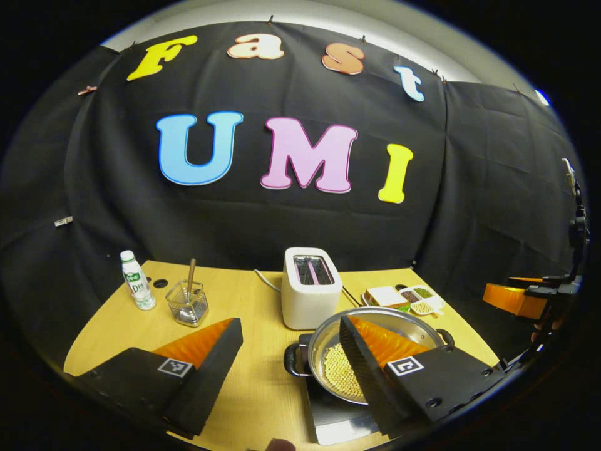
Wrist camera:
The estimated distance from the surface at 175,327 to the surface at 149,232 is 500 mm.
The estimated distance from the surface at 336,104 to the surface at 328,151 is 226 mm.
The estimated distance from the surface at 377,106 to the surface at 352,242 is 692 mm.
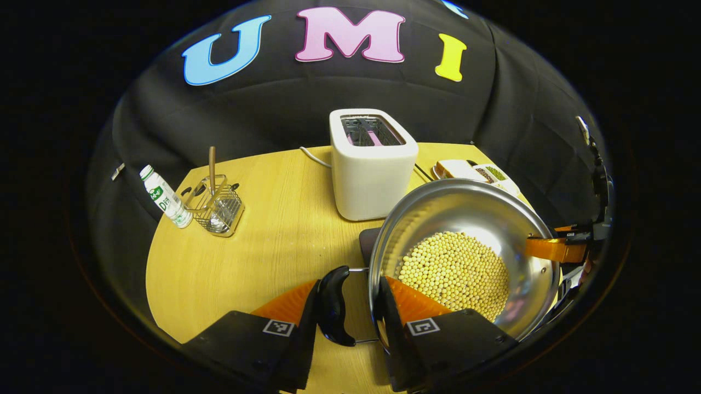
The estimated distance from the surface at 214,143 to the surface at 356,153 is 623 mm.
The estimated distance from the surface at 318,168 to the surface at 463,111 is 706 mm.
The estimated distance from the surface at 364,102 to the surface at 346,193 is 457 mm.
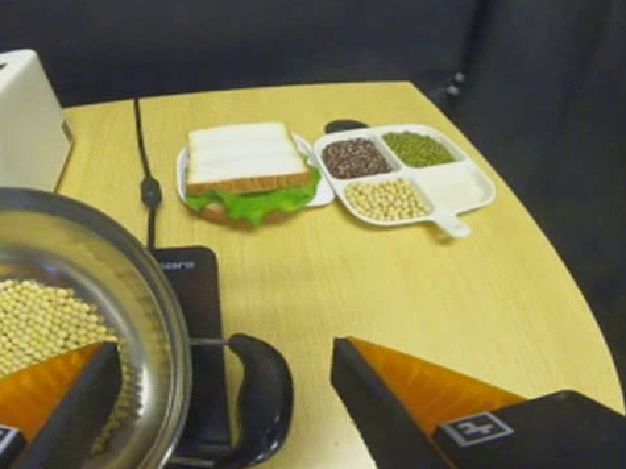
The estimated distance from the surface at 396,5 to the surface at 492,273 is 535 mm.
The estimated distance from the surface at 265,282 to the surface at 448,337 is 143 mm.
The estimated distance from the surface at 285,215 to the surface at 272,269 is 60 mm.
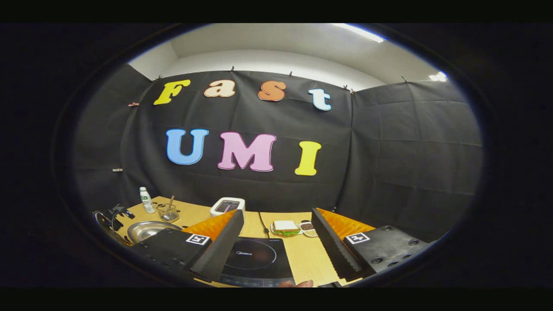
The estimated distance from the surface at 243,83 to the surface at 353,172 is 1121 mm.
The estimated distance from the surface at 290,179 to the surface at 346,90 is 1051 mm.
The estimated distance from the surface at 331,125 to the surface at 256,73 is 749 mm.
